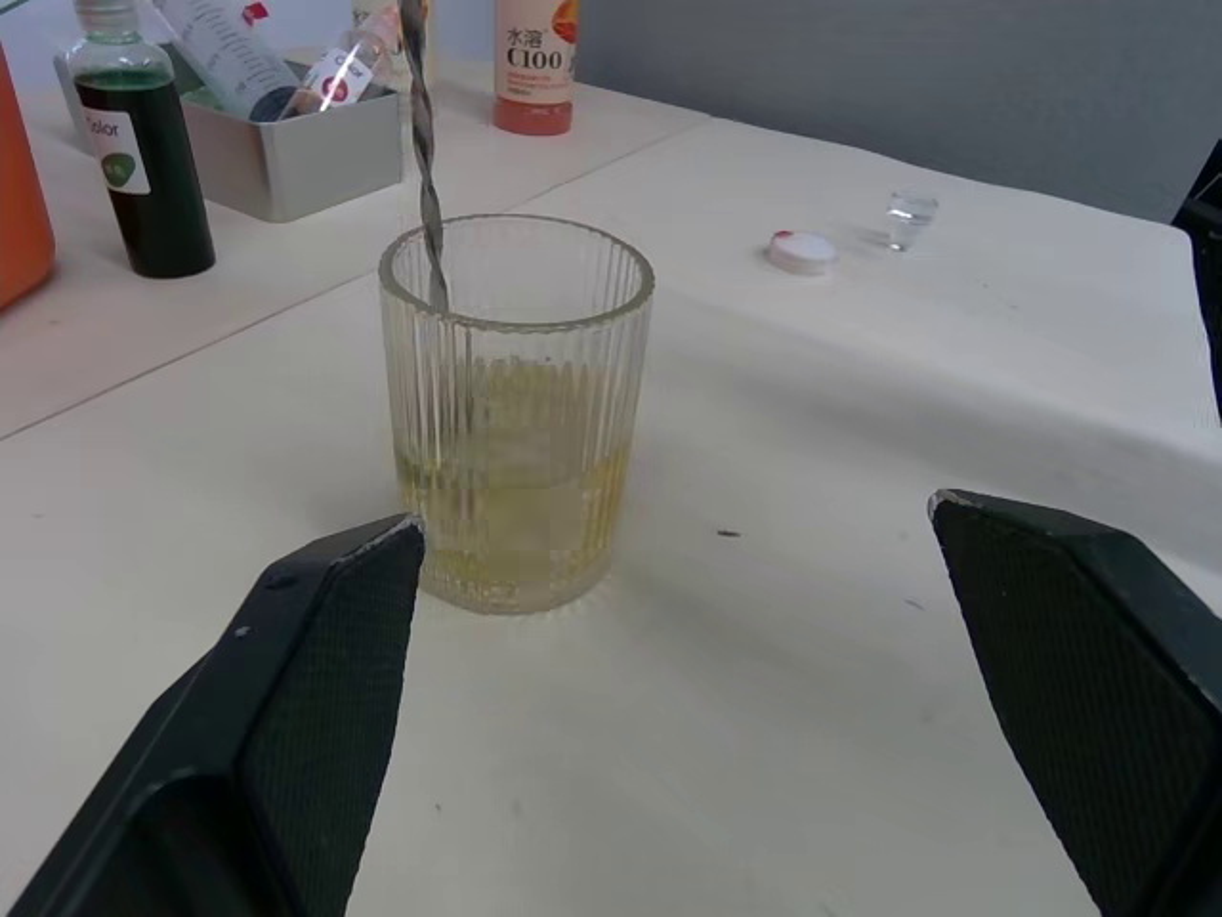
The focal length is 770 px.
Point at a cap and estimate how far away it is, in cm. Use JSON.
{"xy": [802, 251], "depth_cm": 43.9}
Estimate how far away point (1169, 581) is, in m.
0.069
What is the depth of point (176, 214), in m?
0.343
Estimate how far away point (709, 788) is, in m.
0.185
